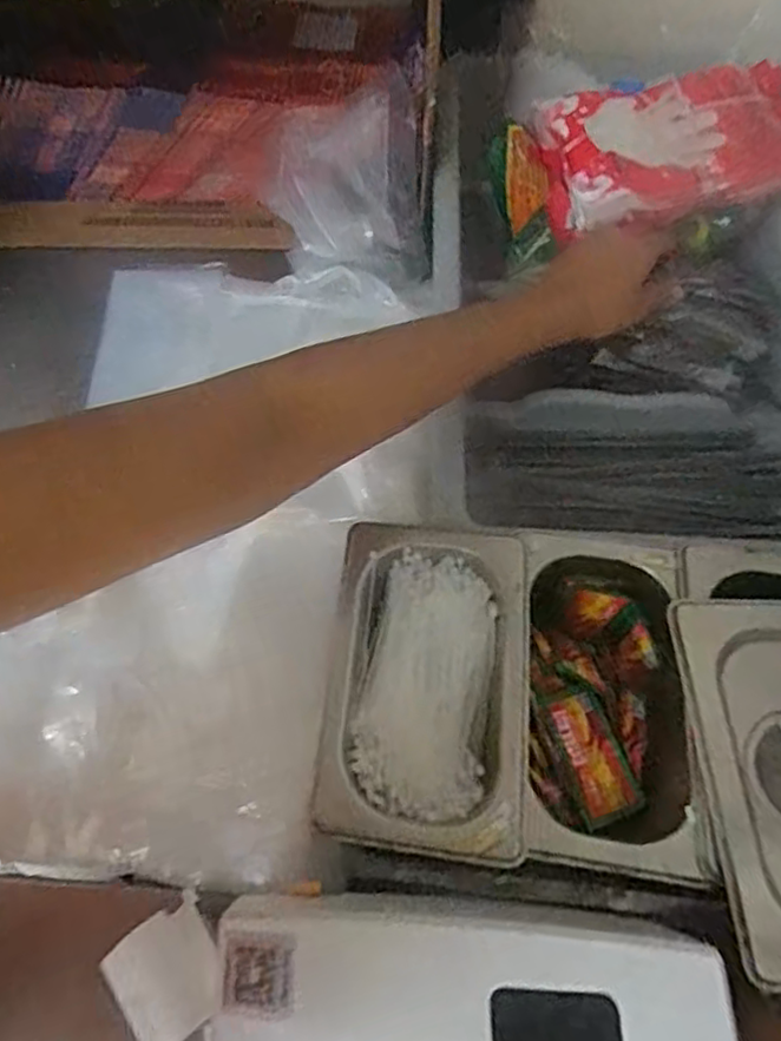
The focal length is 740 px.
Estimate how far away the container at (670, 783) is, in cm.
43.9
